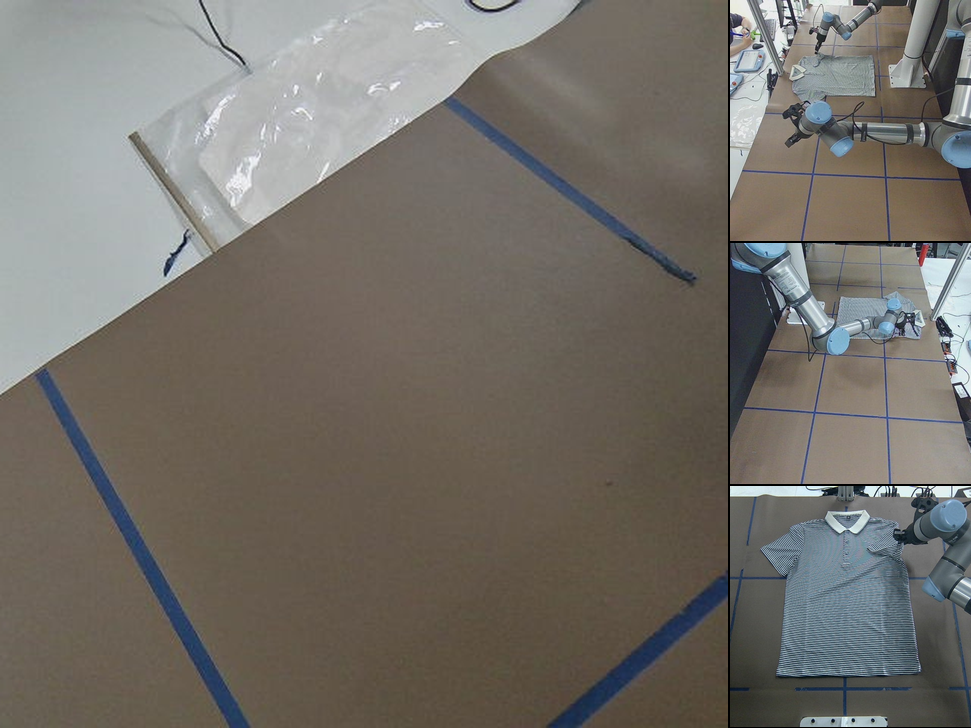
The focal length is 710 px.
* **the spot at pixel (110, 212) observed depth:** 74 centimeters
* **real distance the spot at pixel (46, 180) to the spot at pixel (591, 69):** 57 centimeters
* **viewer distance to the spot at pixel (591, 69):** 61 centimeters
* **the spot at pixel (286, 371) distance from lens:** 50 centimeters
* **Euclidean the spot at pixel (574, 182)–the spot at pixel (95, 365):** 39 centimeters
